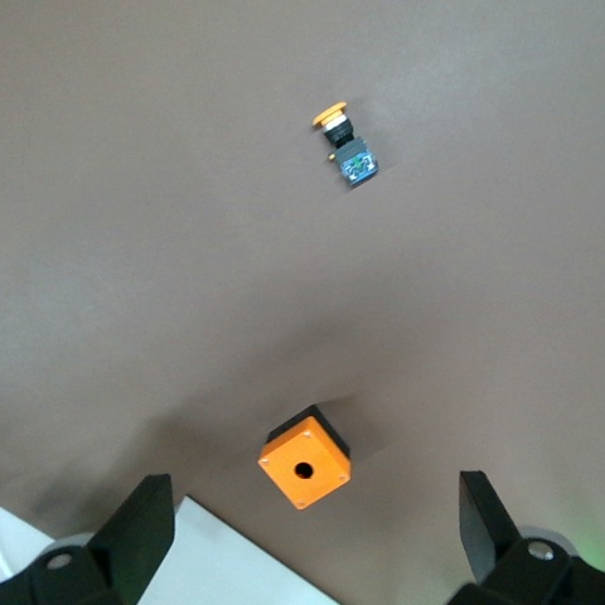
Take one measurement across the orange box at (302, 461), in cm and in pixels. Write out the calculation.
Actual size ≈ 8.6 cm
Edge pixels: (275, 483), (337, 435)
Apparent size = √((337 - 275)² + (483 - 435)²) = 78 px
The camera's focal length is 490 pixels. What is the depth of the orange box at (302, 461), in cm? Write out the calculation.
Depth = focal length · actual size / apparent size = 490 · 8.6 / 78 = 54.0 cm
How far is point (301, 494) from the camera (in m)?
0.544
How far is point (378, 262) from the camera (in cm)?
53.9
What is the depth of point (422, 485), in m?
0.605
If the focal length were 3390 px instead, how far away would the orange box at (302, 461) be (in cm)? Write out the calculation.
Depth = focal length · actual size / apparent size = 3390 · 8.6 / 78 = 373.8 cm
